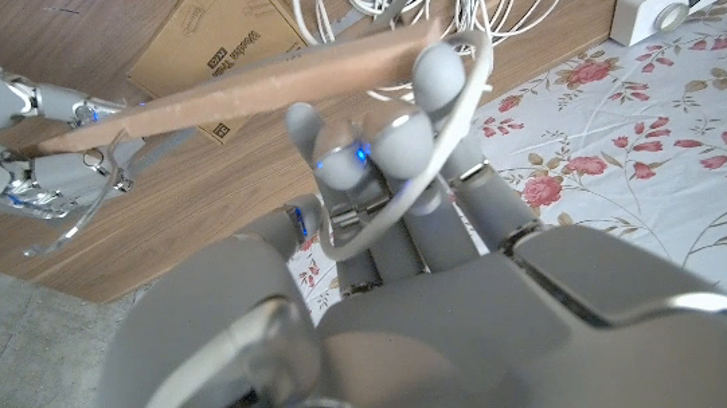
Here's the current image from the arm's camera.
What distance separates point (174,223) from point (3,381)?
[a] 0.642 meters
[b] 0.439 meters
b
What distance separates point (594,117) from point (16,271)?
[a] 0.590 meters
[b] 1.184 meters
b
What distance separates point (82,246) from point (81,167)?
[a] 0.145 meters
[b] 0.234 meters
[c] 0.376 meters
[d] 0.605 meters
d
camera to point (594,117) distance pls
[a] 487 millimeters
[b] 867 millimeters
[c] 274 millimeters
a
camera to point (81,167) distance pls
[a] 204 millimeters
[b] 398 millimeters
a
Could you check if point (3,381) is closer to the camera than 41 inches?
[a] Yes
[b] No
a
